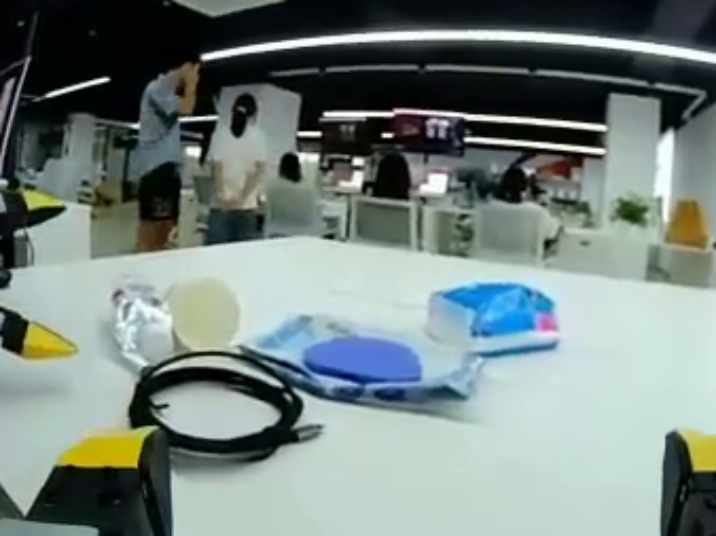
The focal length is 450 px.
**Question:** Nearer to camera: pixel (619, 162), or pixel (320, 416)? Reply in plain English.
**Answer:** For pixel (619, 162) versus pixel (320, 416), closer to the camera is pixel (320, 416).

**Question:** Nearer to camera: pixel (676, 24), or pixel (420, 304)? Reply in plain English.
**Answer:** For pixel (676, 24) versus pixel (420, 304), closer to the camera is pixel (420, 304).

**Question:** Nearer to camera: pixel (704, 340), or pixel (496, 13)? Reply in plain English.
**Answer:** For pixel (704, 340) versus pixel (496, 13), closer to the camera is pixel (704, 340).

